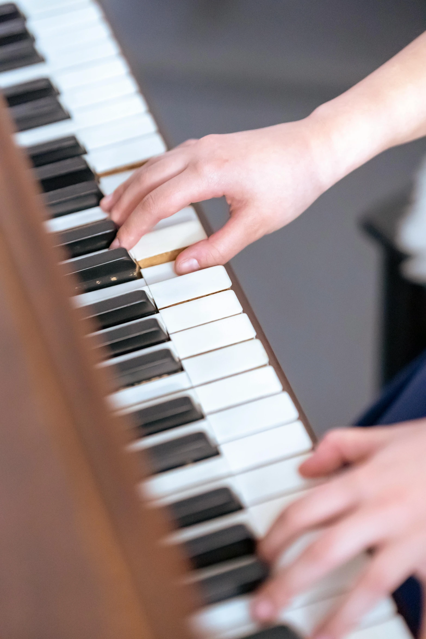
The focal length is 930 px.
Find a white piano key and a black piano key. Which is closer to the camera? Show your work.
White piano key: pixel (237, 483), depth ≈ 55.0 cm
Black piano key: pixel (121, 309), depth ≈ 60.8 cm
Compare the depths: 55.0 < 60.8
Closer to the camera: white piano key
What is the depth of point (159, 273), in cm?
64.5
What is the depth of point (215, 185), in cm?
66.0
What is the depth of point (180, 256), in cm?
64.1
